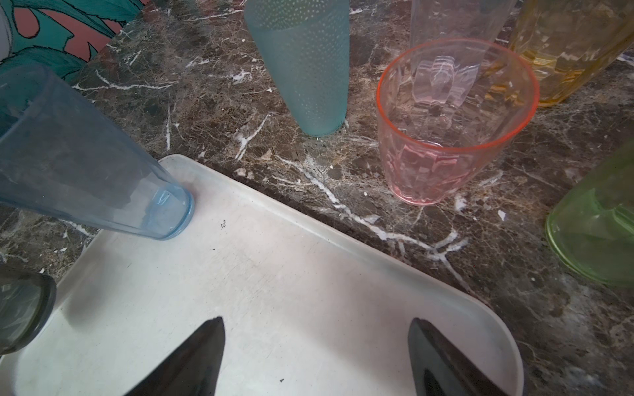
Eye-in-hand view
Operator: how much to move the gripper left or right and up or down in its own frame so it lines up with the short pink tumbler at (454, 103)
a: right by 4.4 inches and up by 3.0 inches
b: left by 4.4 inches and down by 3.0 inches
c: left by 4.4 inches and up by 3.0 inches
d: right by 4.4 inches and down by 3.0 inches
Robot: a
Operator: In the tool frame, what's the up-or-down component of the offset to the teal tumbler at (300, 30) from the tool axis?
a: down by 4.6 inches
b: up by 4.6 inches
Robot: b
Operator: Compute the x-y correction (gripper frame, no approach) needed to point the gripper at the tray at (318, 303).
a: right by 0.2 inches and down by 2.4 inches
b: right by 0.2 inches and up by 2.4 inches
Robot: a
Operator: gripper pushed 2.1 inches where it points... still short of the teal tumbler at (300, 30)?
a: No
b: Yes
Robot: b
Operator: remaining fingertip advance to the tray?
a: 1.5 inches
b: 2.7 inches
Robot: b
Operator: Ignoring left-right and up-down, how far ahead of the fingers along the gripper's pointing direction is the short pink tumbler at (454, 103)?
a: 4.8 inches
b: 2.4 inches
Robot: a
